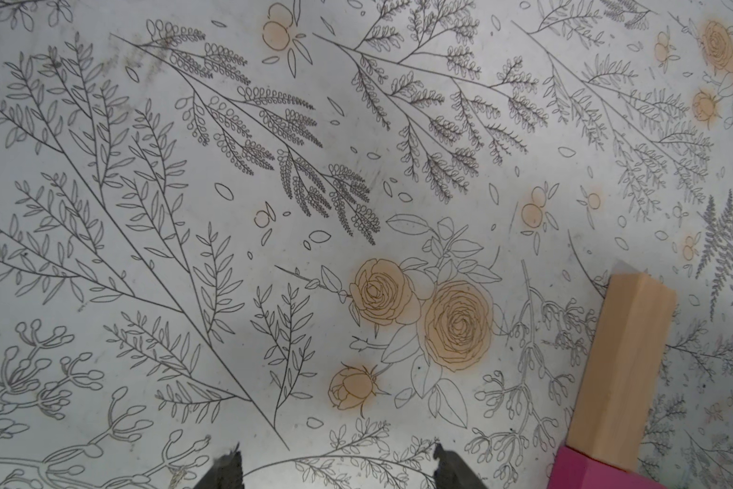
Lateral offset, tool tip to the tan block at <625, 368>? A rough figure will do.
14 cm right
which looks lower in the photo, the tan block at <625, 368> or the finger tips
the finger tips
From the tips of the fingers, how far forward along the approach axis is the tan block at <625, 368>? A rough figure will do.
6 cm
